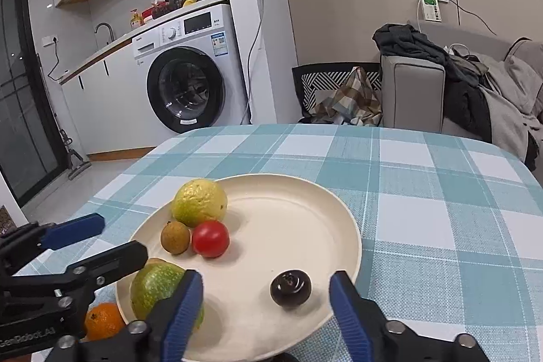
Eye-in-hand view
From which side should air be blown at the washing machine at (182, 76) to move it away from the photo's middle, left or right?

right

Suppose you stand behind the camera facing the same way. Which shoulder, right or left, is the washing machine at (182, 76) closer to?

left

